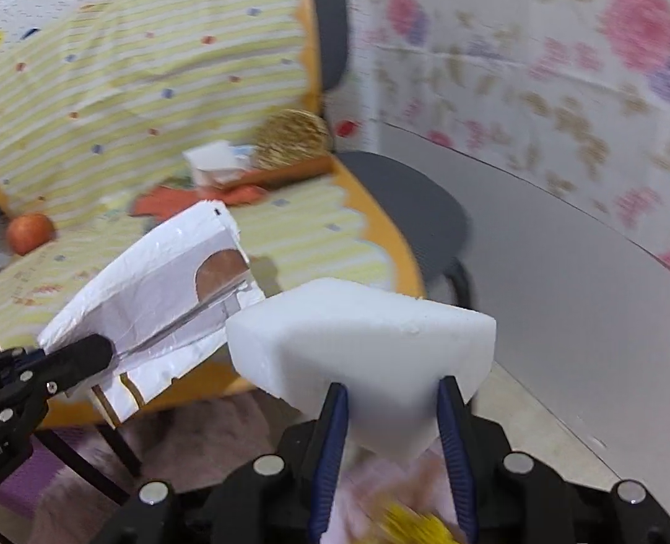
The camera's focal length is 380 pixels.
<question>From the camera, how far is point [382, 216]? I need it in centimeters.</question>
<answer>34.2 centimeters</answer>
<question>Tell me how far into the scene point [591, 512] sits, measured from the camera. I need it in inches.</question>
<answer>2.0 inches</answer>
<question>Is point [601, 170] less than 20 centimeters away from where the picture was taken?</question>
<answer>no</answer>
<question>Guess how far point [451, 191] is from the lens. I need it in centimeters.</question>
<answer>71.5 centimeters</answer>
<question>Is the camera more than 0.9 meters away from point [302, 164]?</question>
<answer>no</answer>
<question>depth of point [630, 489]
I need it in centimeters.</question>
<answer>4.9 centimeters</answer>
